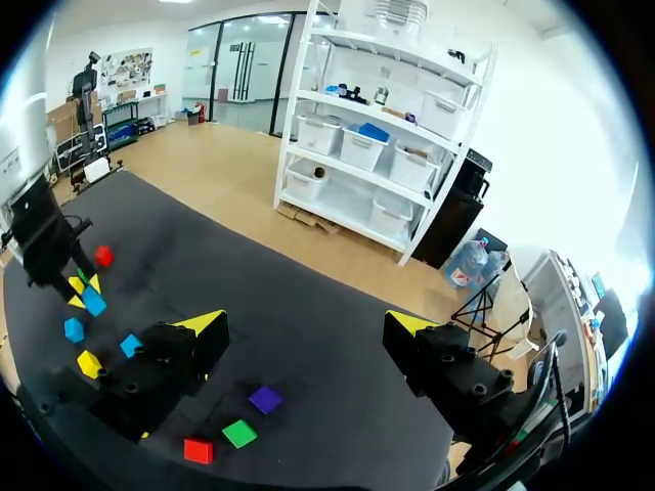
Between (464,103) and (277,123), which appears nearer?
(464,103)

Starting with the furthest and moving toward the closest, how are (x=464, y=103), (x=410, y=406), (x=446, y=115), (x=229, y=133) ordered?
(x=229, y=133) > (x=464, y=103) > (x=446, y=115) > (x=410, y=406)

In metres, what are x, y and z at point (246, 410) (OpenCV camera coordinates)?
(-0.089, 0.228, 0.208)

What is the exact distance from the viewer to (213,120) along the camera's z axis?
10.701 feet

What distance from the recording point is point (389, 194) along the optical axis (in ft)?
4.94

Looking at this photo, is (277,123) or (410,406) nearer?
(410,406)

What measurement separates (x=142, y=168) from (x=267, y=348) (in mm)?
2656

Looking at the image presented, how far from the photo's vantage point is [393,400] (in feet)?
0.81

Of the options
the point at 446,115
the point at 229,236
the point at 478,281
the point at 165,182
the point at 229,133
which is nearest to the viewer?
the point at 229,236

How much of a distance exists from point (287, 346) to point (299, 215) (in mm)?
1447

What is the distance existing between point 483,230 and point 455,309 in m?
0.75

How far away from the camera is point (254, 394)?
0.683 ft

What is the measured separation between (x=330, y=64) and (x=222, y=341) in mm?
1907

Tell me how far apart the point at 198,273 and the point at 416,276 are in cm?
152.1

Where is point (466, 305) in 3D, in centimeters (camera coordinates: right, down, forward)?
(102.6, 45.1, 114.3)

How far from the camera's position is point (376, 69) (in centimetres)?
122.1

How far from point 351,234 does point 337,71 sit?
1.37 meters

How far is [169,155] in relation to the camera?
212.6 centimetres

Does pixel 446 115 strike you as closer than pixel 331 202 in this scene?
Yes

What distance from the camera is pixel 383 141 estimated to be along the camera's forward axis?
1.18 metres

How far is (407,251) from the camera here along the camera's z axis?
1.48 m

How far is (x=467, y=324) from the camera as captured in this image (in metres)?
1.17

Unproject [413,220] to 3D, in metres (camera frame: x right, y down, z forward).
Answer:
(0.793, -0.144, 1.586)
